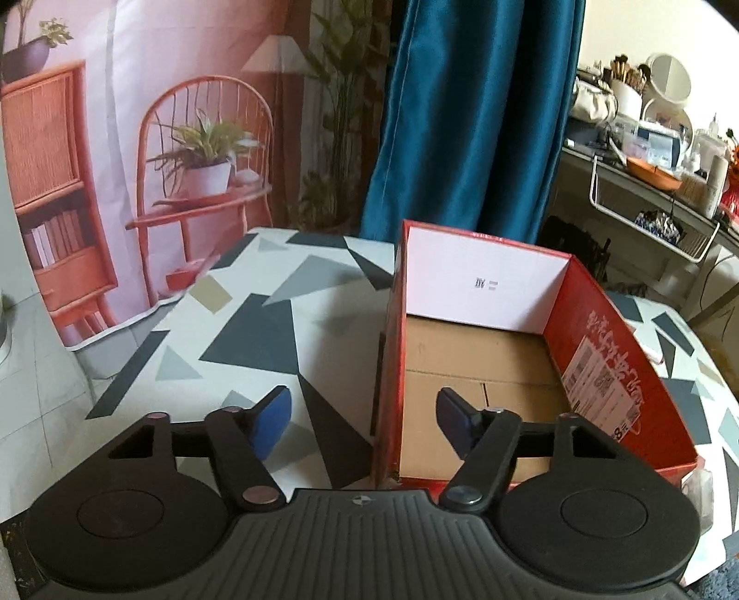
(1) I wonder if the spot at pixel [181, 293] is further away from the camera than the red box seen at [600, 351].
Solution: Yes.
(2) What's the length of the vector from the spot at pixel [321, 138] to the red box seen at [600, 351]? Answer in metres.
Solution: 1.115 metres.
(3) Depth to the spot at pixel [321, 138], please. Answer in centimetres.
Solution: 109.4 centimetres.
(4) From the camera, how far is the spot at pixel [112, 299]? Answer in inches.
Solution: 29.7 inches.
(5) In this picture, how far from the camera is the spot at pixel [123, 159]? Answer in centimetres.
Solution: 62.3 centimetres.
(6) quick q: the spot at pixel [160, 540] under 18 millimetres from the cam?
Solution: No.
